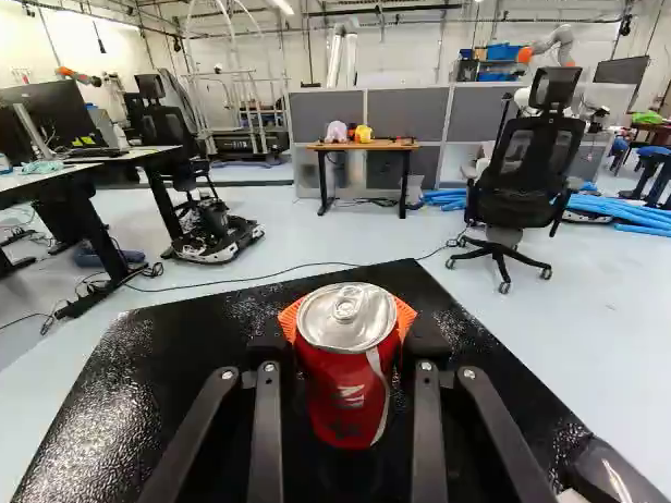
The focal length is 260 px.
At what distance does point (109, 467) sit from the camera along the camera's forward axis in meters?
0.211

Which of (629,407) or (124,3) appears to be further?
(124,3)

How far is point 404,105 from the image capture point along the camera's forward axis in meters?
2.692

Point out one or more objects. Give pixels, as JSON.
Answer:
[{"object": "red can", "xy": [345, 396]}]

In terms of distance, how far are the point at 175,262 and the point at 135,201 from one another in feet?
7.100

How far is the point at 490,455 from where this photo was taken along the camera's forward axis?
0.090 metres

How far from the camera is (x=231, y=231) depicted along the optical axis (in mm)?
2232

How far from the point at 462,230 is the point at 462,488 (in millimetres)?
2518

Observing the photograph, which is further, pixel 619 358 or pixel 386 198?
pixel 386 198

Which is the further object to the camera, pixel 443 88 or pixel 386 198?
pixel 386 198

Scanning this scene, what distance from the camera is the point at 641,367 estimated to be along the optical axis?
3.520ft

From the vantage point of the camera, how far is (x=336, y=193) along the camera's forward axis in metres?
3.212

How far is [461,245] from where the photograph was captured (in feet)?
7.002

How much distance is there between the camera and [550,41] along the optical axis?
2.605m

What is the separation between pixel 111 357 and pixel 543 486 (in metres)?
0.408

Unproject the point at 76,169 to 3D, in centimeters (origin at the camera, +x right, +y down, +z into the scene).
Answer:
(-135.4, -43.0, 140.5)

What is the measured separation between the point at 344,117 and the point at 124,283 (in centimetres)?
247.4

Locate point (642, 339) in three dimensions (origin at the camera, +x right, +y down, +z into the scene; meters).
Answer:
(1.571, 0.448, 1.208)
